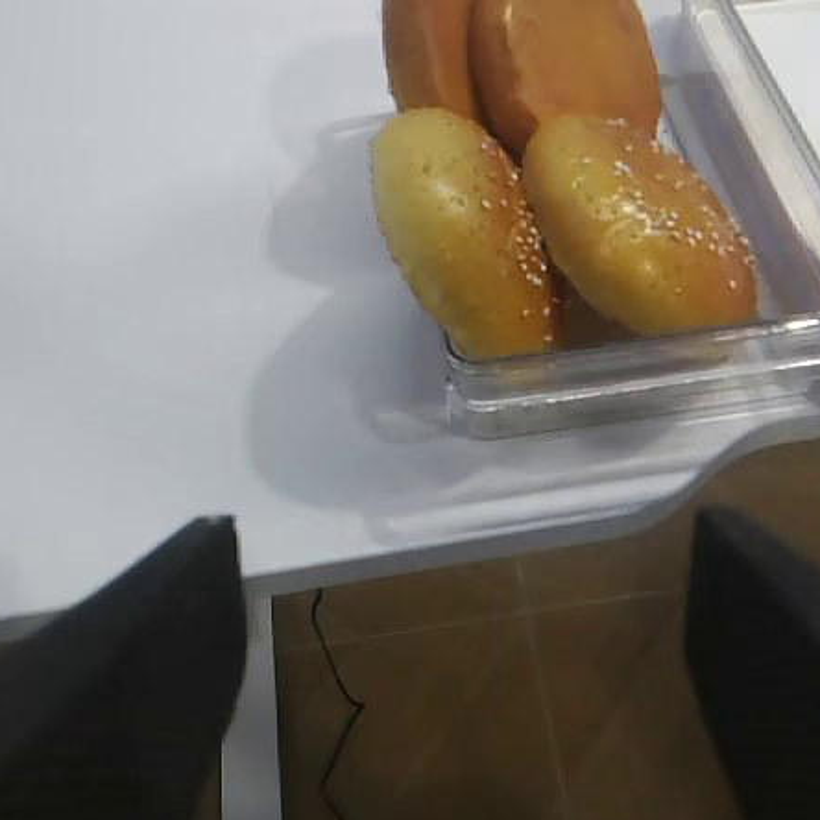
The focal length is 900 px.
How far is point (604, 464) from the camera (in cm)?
29.7
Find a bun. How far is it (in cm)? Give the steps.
Location: (455, 217)
Endpoints: (421, 111), (500, 355)
Apparent span = √((500 - 421)² + (355 - 111)²) = 256 px
Real span ≈ 7.6 cm
Depth = focal length · real span / apparent span = 900 · 7.6 / 256 = 26.7 cm
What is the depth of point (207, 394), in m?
0.319
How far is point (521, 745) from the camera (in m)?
0.982
